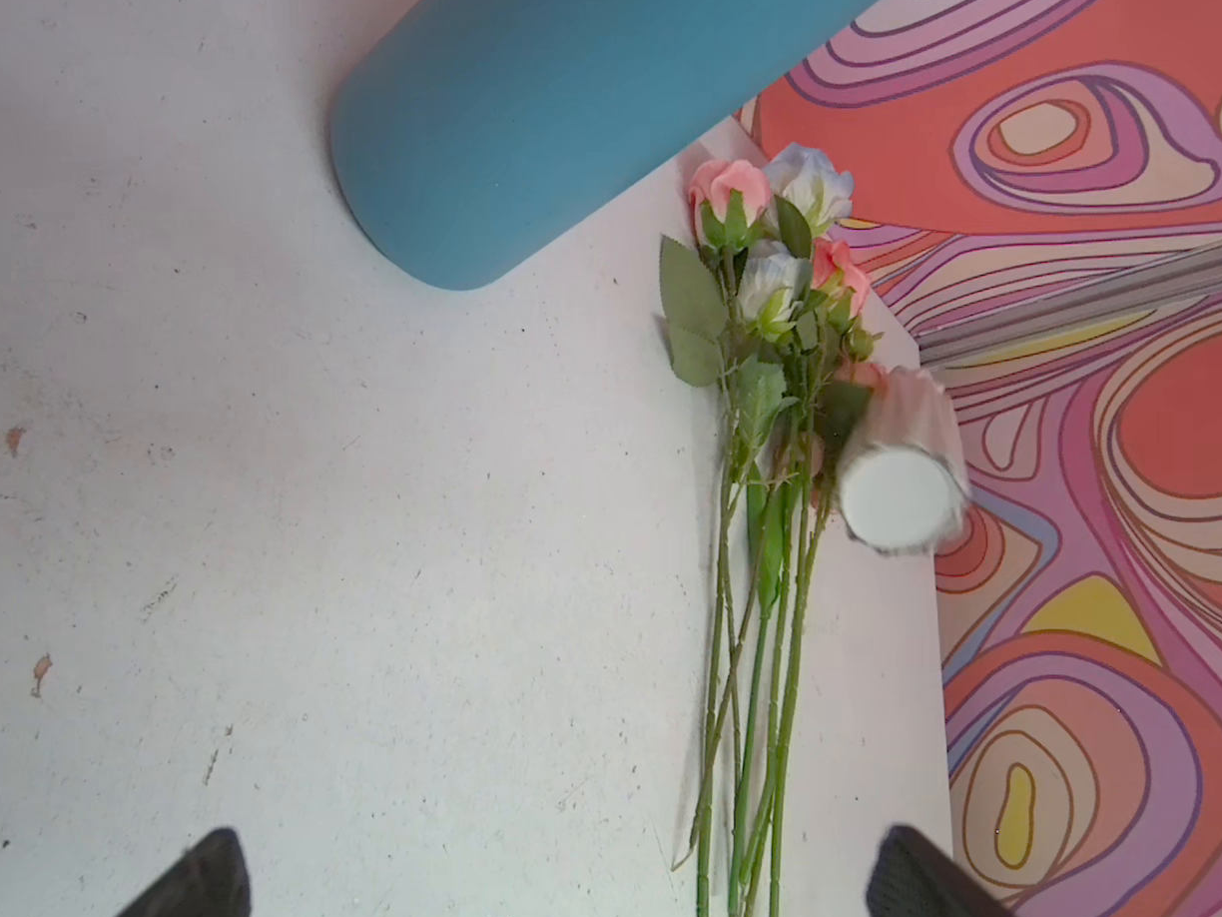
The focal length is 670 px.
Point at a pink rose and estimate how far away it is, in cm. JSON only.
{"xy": [724, 181], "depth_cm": 46.2}
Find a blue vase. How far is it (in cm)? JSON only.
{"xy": [610, 22], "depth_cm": 19.6}
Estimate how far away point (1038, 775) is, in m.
0.671
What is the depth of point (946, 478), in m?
0.459
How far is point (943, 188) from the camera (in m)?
0.657
